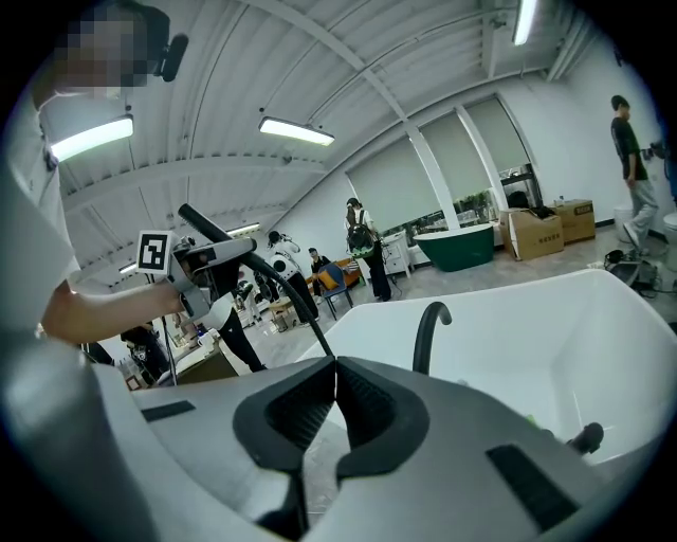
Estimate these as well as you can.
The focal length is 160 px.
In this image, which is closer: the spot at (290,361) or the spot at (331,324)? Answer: The spot at (290,361).
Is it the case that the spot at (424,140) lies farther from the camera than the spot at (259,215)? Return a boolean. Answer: False
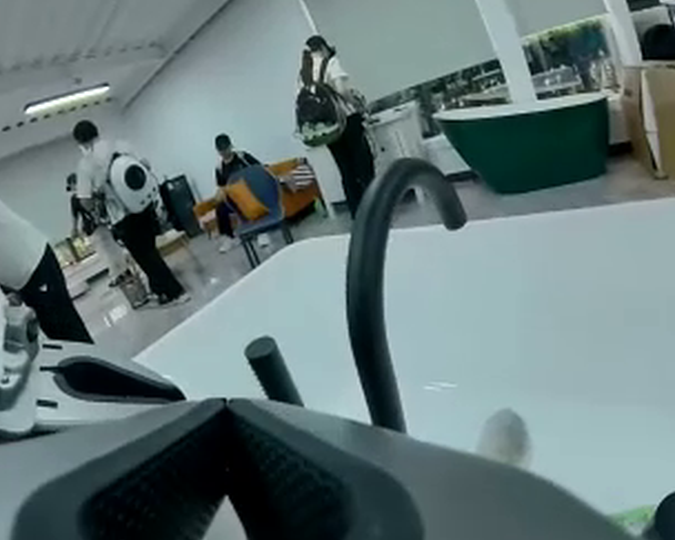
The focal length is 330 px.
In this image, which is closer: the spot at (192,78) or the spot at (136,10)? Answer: The spot at (136,10).
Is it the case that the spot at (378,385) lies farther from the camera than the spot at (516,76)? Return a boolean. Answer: False
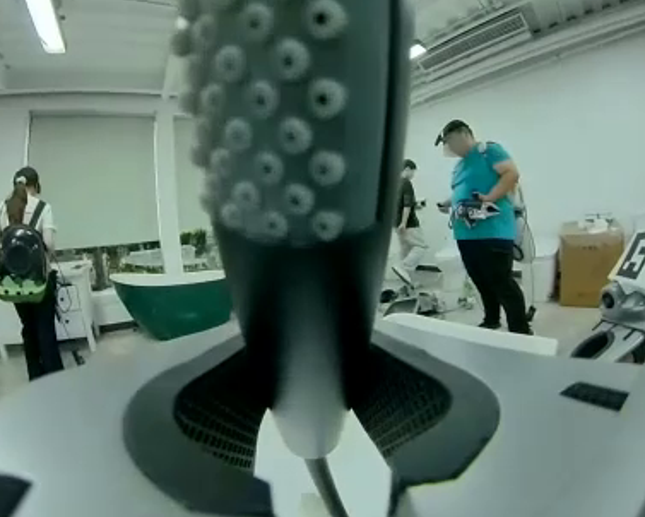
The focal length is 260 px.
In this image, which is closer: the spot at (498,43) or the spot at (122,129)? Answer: The spot at (498,43).
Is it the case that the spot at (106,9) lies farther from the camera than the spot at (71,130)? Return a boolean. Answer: False
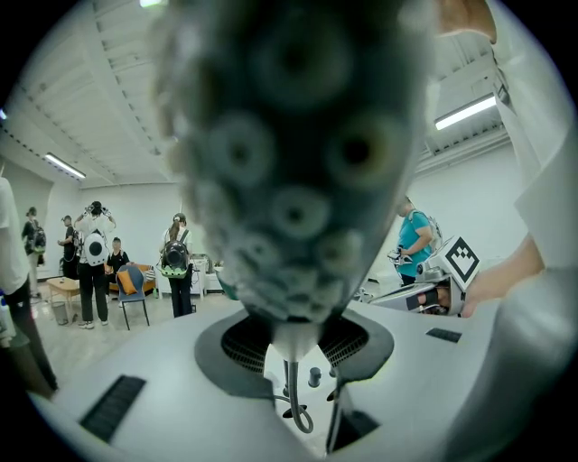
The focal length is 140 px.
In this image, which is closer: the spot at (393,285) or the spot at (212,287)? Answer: The spot at (393,285).
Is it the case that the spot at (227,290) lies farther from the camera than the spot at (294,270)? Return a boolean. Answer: True
